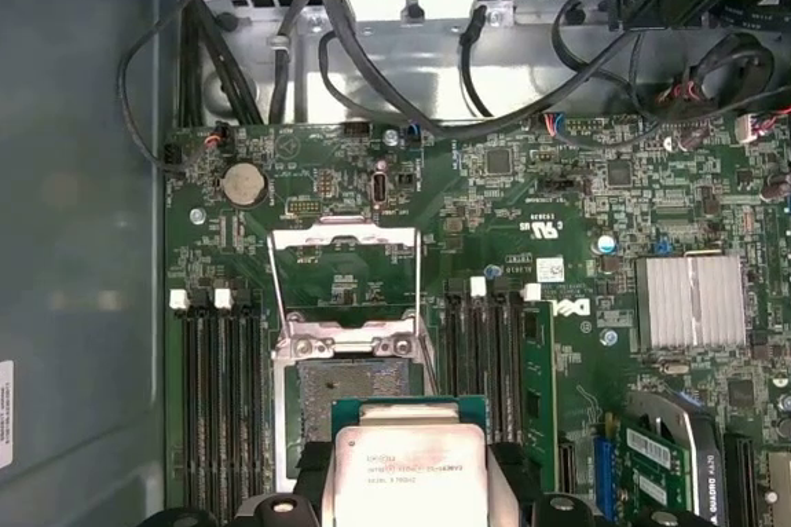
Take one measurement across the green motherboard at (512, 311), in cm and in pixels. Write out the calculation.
Real size ≈ 29.7 cm
Edges: (166, 325), (790, 301)
Size in the image = sqrt((790 - 166)^2 + (325 - 301)^2) = 624 px
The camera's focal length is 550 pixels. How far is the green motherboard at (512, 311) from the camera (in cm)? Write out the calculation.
Depth = focal length * real size / size in the image = 550 * 29.7 / 624 = 26.2 cm
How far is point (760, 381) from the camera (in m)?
0.254
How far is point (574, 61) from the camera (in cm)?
25.3
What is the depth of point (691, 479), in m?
0.185
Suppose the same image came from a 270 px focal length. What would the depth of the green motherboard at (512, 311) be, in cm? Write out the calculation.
Depth = focal length * real size / size in the image = 270 * 29.7 / 624 = 12.9 cm
